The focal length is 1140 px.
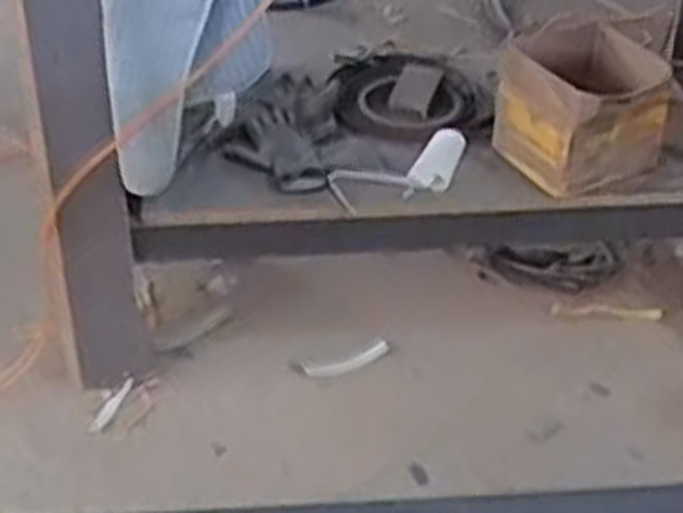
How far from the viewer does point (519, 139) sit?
1598 millimetres

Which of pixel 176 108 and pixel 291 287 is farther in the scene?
pixel 291 287

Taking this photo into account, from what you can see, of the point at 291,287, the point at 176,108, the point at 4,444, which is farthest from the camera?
the point at 291,287

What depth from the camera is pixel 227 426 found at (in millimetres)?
1692

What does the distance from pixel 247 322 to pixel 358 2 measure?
89.4 centimetres

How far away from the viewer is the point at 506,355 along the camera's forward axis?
68.94 inches

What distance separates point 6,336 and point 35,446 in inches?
9.05

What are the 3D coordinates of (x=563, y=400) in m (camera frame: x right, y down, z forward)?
(0.326, 0.211, 1.688)

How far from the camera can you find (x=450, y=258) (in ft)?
6.13

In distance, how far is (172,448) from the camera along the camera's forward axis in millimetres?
1657

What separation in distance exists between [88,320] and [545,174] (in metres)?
0.67

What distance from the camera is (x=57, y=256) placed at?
1589 mm

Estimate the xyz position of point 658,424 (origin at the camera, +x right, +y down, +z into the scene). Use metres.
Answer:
(0.465, 0.246, 1.685)

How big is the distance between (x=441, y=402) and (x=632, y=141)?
0.48m

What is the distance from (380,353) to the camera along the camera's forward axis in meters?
1.79

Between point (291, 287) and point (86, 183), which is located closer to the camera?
point (86, 183)

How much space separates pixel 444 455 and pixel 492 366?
16.8cm

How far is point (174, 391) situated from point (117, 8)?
0.61 meters

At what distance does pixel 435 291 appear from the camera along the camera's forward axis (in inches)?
72.52

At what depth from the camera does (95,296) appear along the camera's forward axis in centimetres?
161.3

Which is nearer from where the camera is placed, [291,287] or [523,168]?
[523,168]

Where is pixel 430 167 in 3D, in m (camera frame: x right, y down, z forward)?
(0.125, -0.126, 1.599)

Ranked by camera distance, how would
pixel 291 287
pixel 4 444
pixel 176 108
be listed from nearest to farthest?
1. pixel 176 108
2. pixel 4 444
3. pixel 291 287
